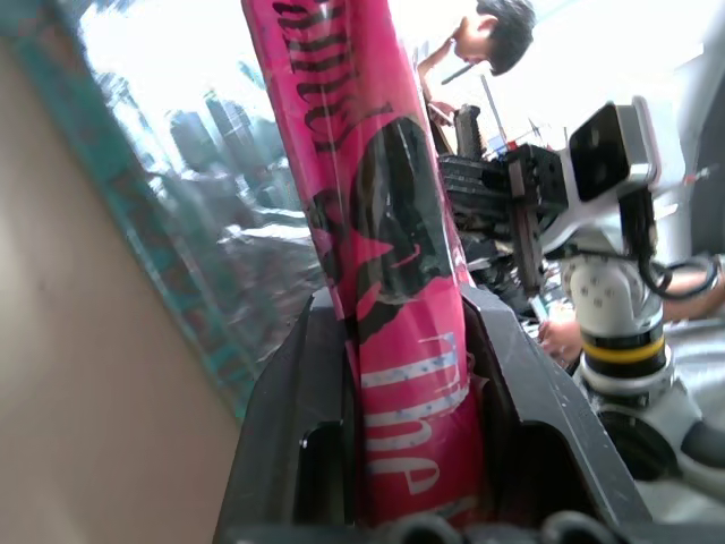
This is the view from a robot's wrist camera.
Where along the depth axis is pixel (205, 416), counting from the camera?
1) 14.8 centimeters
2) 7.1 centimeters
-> 1
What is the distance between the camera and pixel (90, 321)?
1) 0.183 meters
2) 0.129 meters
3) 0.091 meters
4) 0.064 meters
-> 2
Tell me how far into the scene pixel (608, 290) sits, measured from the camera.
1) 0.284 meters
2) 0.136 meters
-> 1
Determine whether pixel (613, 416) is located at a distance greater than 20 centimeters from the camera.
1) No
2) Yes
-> 2
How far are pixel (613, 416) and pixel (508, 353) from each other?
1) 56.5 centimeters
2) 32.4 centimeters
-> 2
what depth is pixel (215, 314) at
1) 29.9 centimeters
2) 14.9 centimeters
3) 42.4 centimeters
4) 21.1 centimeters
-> 2
